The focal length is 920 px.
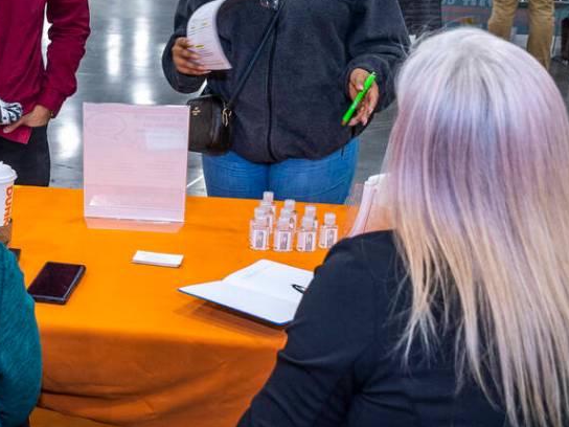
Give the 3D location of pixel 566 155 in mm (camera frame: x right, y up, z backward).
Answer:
(329, 68, -1083)

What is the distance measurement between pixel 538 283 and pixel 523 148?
0.15 metres

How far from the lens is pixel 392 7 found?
2240 millimetres

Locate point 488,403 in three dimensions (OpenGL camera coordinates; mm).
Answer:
(226, -209, -1041)

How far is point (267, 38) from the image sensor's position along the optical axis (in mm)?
2202

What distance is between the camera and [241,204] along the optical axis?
221 cm

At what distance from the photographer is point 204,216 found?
2115 millimetres

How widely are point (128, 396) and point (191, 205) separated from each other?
2.05 feet

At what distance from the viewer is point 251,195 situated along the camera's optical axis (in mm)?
2375

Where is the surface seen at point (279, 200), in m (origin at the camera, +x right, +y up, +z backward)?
(-0.01, 0.03, -2.31)

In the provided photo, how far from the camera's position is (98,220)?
203 centimetres

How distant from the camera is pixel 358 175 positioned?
4503mm

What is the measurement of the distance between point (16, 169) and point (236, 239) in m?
0.84

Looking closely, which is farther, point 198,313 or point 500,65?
point 198,313

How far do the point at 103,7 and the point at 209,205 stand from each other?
6.38 m

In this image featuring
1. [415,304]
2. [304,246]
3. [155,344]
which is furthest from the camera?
[304,246]

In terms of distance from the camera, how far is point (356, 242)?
1112 mm

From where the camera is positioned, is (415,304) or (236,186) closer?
(415,304)

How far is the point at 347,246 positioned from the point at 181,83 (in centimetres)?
133

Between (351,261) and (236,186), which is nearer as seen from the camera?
(351,261)

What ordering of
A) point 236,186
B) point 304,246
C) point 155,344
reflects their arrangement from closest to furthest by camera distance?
point 155,344 < point 304,246 < point 236,186

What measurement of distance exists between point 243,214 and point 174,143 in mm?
277

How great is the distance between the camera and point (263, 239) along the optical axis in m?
1.94
